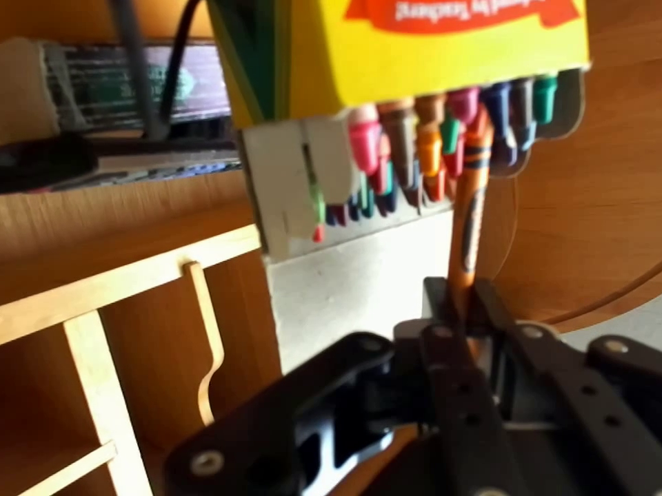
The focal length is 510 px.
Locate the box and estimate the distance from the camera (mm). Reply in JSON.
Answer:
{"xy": [454, 62], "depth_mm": 95}

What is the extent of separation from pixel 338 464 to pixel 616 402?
2.24 inches

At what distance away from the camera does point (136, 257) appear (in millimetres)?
300

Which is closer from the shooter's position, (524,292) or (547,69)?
(547,69)

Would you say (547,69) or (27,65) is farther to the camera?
(27,65)

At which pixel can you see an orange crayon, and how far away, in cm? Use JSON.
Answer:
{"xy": [469, 220], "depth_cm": 13.5}

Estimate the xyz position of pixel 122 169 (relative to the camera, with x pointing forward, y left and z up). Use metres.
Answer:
(0.154, 0.061, 0.023)

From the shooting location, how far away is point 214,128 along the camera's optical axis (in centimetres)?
20.9

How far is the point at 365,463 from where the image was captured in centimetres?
11.6

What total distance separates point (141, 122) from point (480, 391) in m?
0.129

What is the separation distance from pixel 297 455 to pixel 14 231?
0.365 metres

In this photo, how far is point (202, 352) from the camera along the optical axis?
330 mm

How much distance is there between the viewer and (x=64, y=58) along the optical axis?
14.0 centimetres

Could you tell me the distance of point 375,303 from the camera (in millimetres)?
172

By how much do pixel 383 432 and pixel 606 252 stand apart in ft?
1.513

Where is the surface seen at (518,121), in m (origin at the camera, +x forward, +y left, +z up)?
(0.117, -0.044, 0.030)

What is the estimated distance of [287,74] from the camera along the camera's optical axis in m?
0.096

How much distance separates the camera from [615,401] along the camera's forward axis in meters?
0.090

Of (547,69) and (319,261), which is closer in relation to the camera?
(547,69)
